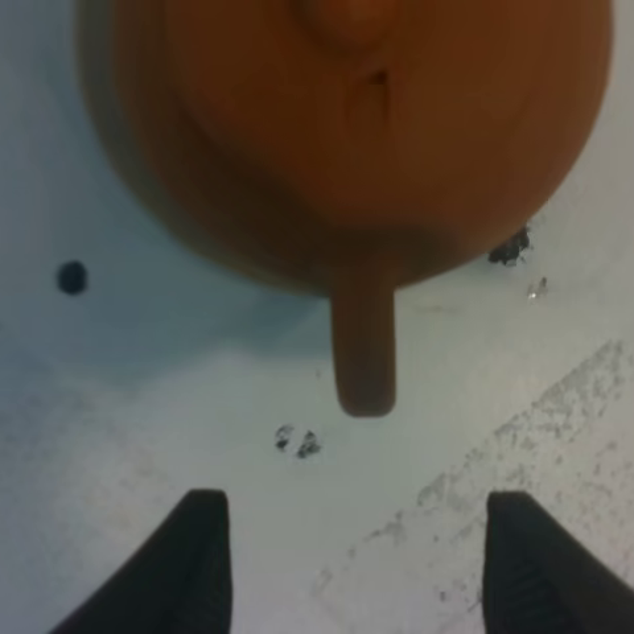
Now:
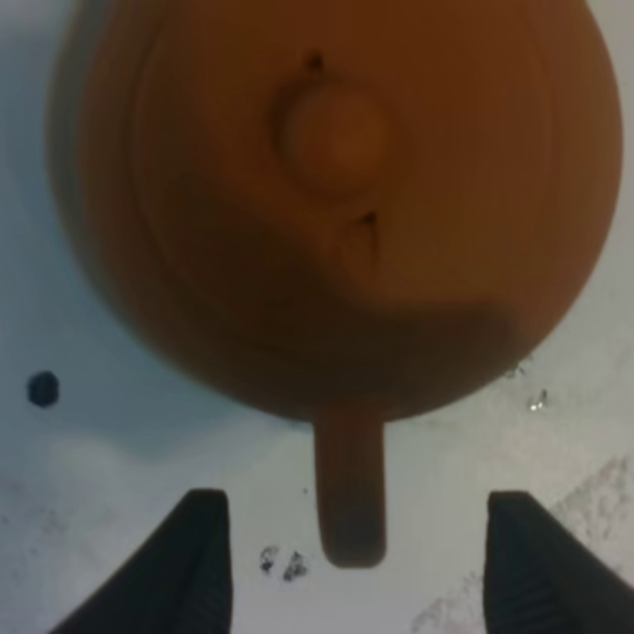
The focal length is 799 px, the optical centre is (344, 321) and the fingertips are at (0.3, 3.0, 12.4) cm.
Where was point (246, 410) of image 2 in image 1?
[262, 290]
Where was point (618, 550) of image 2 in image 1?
[612, 428]
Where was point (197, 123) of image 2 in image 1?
out of view
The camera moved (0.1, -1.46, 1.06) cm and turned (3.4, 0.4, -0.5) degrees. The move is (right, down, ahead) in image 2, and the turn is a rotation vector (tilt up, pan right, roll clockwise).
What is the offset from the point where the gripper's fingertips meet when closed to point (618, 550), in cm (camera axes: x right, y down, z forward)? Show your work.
Match in image 1: (612, 428)
Lens distortion: small
Without the rotation = (612, 428) rotated by (-3.4, -0.4, 0.5) degrees = (607, 479)
Shift in y = 479 - 550 = -71 px
Pixels from centre = 479 - 321 = 158 px
Depth = (focal length * move down - pixels from centre * move ahead) / shift = (799 * (-1.46) - 158 * 1.06) / (-71) = (-1166.54 - 167.48) / (-71) = -1334.02 / (-71) = 18.8 cm
Right of the camera = (x - centre x) * depth / focal length = (618 - 344) * 18.8 / 799 = 6.4 cm
Down from the camera = (y - centre y) * depth / focal length = (550 - 321) * 18.8 / 799 = 5.4 cm
Offset = (right, down, depth) - fingertips = (6.4, 5.4, 18.8) - (0.3, 3.0, 12.4) = (6.1, 2.4, 6.4) cm
Is that point where the fingertips would close? no
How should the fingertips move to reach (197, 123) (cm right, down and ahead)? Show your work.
Match in image 1: out of view, so can't triangulate
Depth ~ 10.4 cm
Right of the camera = (x - centre x) * depth / focal length = (197 - 344) * 10.4 / 799 = -1.9 cm
Down from the camera = (y - centre y) * depth / focal length = (123 - 321) * 10.4 / 799 = -2.6 cm
Offset = (right, down, depth) - fingertips = (-1.9, -2.6, 10.4) - (0.3, 3.0, 12.4) = (-2.2, -5.6, -2.0) cm
Is that point where the fingertips would close? no
